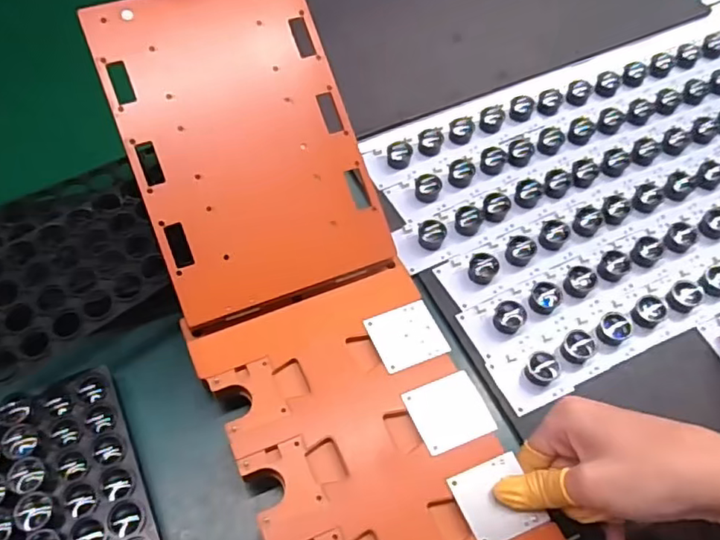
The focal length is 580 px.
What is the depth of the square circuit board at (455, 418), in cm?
37.8
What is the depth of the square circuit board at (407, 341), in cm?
40.9
